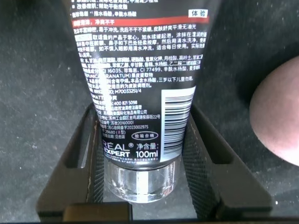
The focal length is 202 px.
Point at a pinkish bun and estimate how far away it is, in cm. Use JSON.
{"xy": [294, 118], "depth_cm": 9.6}
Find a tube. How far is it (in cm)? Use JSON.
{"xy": [139, 62], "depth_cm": 7.7}
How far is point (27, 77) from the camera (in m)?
0.118
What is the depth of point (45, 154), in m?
0.159
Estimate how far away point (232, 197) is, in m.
0.066
